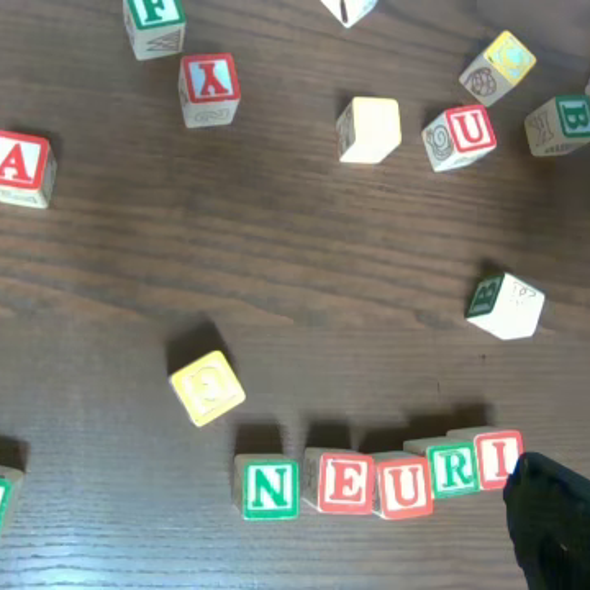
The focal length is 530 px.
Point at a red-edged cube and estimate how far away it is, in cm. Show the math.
Location: (336, 469)
Edges: (336, 514), (340, 451)
Apparent size = sqrt((340 - 336)^2 + (514 - 451)^2) = 63 px
Actual size ≈ 3.2 cm
Distance = focal length * actual size / apparent size = 530 * 3.2 / 63 = 26.9 cm
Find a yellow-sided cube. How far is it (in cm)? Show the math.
Location: (205, 384)
Edges: (193, 362), (222, 413)
Apparent size = sqrt((222 - 193)^2 + (413 - 362)^2) = 59 px
Actual size ≈ 3.1 cm
Distance = focal length * actual size / apparent size = 530 * 3.1 / 59 = 27.8 cm
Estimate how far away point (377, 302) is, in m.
0.337
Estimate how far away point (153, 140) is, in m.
0.326
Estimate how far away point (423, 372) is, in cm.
33.6
